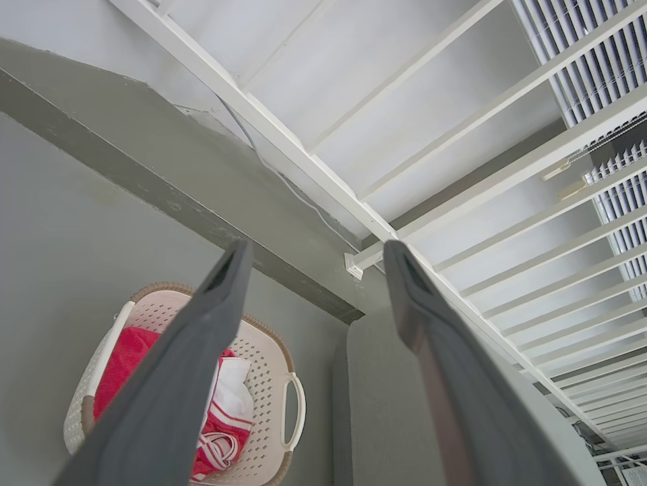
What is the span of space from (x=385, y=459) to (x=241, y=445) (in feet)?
0.772

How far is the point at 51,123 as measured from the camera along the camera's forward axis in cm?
51.1

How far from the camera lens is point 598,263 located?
3.570 ft

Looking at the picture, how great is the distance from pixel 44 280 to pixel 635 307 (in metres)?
1.645

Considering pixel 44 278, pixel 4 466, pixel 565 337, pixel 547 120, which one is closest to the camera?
pixel 4 466

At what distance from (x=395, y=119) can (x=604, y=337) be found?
1208 mm

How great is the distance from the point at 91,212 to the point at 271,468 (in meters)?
0.494

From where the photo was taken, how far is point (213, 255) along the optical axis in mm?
706

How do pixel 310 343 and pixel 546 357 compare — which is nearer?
pixel 310 343

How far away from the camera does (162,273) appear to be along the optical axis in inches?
23.26

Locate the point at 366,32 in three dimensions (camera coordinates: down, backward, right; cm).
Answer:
(-51.3, -78.1, 10.7)

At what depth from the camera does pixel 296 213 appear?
0.937 metres

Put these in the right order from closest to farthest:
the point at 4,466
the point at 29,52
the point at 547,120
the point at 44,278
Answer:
1. the point at 4,466
2. the point at 44,278
3. the point at 29,52
4. the point at 547,120

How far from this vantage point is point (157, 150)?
24.78 inches

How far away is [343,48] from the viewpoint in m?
0.806

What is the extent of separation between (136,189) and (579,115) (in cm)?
100.2

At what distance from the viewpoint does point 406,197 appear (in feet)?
3.727

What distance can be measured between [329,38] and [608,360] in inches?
67.56

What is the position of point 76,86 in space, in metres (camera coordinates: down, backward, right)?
(-0.281, -0.544, -0.443)

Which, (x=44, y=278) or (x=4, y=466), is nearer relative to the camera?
(x=4, y=466)

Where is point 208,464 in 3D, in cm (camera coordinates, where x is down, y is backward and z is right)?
(31.8, -46.4, -16.4)

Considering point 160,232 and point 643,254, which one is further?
point 643,254

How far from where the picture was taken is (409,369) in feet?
2.017
